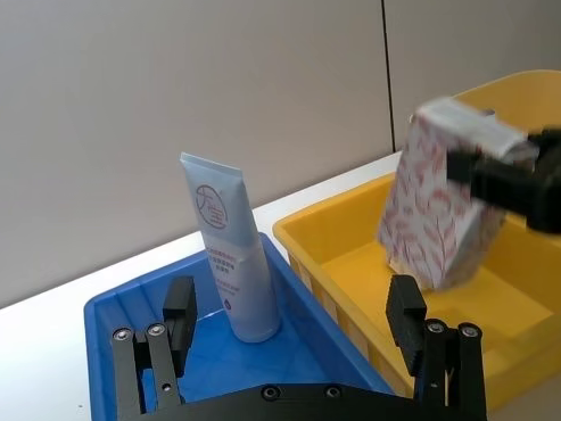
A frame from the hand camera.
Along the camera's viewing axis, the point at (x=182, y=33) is 46.4 centimetres out.
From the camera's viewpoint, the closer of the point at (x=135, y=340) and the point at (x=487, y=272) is the point at (x=135, y=340).
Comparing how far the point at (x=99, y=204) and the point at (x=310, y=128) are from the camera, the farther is the point at (x=310, y=128).
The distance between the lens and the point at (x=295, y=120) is 57.3 centimetres.
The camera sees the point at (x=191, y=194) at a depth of 32.8 centimetres.
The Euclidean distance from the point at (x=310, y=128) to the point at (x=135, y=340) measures 47.5 centimetres.
